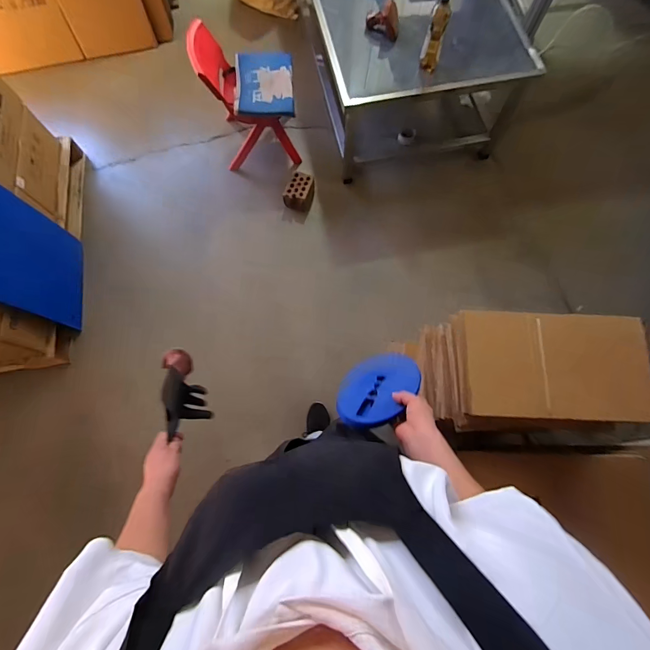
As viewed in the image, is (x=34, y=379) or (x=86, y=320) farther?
(x=86, y=320)

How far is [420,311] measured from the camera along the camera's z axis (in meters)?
1.810

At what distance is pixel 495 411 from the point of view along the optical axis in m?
0.782

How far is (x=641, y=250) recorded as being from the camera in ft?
4.408

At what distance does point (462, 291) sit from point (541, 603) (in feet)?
5.247

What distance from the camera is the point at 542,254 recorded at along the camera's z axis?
4.743ft

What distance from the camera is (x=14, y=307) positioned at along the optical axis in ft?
4.067

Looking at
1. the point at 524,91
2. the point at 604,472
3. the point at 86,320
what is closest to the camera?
the point at 604,472

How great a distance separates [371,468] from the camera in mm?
340

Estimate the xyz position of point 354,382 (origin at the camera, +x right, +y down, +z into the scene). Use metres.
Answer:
(0.061, 0.120, 0.725)

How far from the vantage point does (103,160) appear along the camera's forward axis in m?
1.795

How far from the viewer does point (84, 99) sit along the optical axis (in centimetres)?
167.8

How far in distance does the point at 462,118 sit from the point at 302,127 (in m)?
0.808

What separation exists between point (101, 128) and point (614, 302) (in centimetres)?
246.6

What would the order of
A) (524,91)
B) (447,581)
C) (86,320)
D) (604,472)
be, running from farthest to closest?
(86,320) → (524,91) → (604,472) → (447,581)

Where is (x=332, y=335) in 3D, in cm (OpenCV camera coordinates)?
(4.3, 5.8, 200.9)

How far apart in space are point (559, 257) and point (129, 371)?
2229 mm

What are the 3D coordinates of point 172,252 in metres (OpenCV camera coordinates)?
(-0.809, -0.384, 1.839)

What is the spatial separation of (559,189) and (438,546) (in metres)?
1.575

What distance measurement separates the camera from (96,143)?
1.762m

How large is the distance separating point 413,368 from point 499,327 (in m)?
0.299

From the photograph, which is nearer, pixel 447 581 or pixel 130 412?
pixel 447 581

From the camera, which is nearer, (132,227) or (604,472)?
(604,472)
